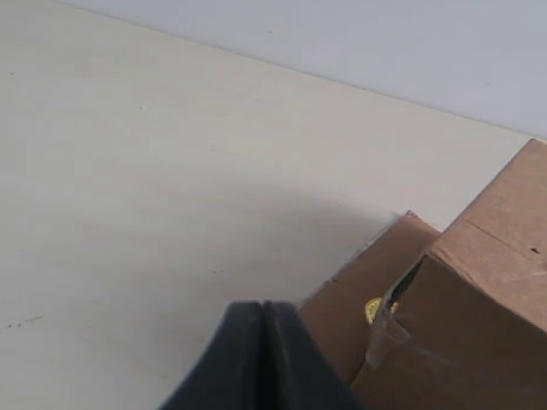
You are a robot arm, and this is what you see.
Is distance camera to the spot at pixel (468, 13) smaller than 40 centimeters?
no
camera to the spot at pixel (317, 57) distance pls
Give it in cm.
~66.3 centimeters
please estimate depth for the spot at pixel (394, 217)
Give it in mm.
~481 millimeters
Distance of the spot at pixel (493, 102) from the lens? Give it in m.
~0.676 meters
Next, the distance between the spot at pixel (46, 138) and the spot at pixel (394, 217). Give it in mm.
~283 millimeters
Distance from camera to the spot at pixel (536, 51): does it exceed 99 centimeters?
no
